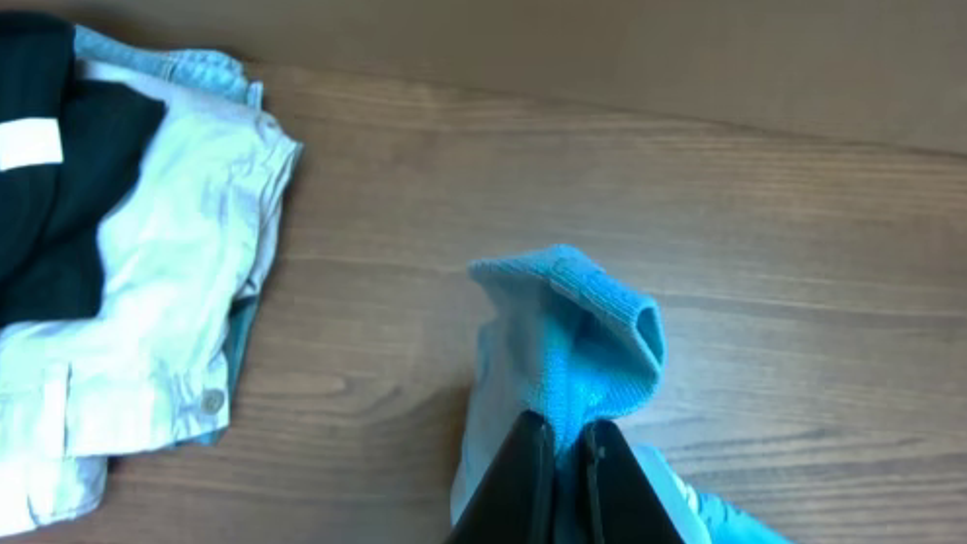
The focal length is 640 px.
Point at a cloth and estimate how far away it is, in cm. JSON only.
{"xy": [110, 385], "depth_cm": 37.0}
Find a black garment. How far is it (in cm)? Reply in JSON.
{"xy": [26, 209], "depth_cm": 35.4}
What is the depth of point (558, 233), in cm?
52.0
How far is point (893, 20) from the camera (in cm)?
40.7
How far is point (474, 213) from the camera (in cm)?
51.8
